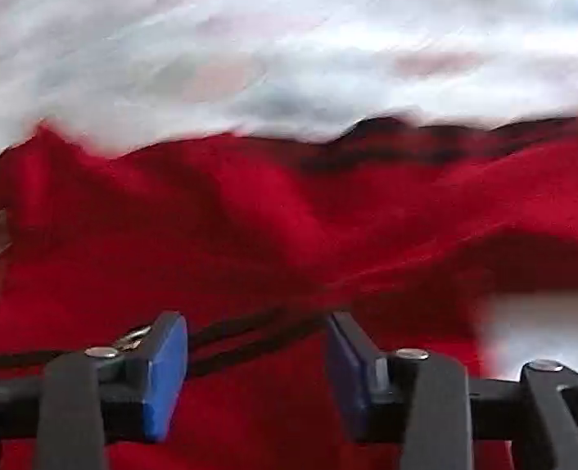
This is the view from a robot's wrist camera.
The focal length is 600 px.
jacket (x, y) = (249, 224)
